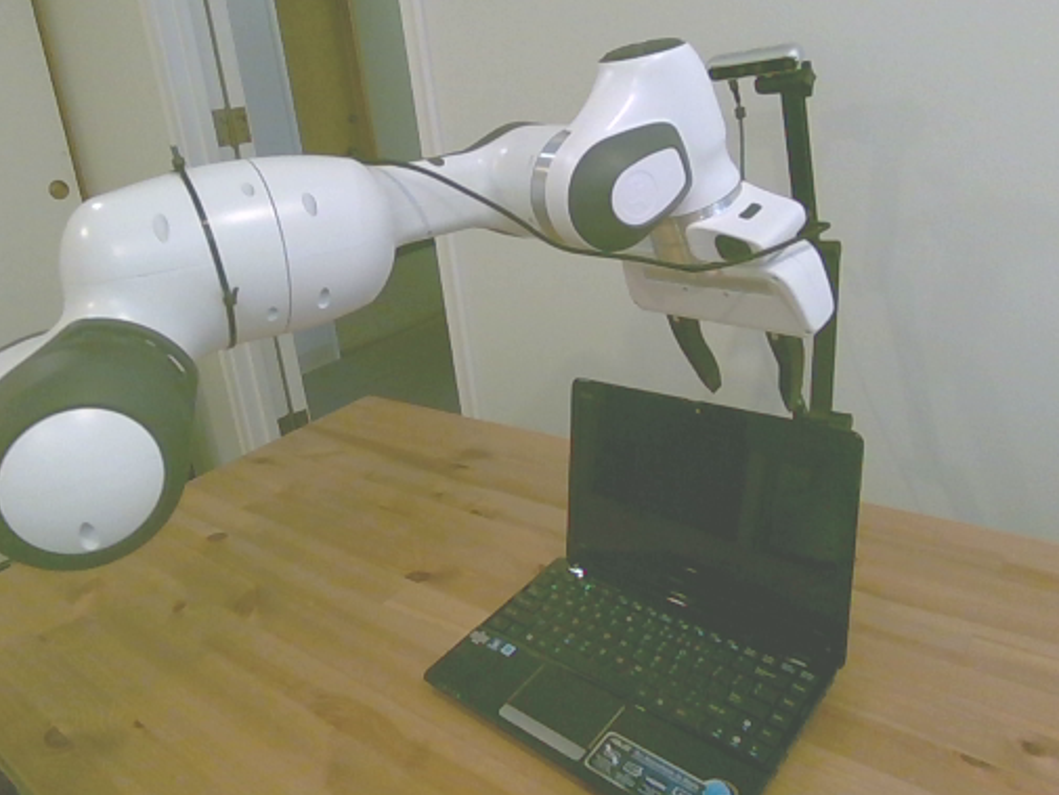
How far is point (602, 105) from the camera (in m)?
0.615
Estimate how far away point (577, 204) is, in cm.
59.4
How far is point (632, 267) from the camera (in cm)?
78.4
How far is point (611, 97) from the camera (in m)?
0.615
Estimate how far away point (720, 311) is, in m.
0.729
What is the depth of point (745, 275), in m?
0.685
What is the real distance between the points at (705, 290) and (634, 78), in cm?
20.8
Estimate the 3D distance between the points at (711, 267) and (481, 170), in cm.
20.9
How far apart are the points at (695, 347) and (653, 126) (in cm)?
26.6
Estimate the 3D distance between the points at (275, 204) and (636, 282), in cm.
40.6
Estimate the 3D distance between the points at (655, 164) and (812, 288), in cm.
16.8
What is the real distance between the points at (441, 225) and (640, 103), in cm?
17.8
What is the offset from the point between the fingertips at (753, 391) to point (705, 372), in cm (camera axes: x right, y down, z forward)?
-4.1, -1.6, 1.9
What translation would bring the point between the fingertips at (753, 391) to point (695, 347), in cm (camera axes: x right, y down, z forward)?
-5.4, -4.1, 0.8
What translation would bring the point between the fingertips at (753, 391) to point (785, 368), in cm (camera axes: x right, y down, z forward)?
0.6, -2.7, -6.7
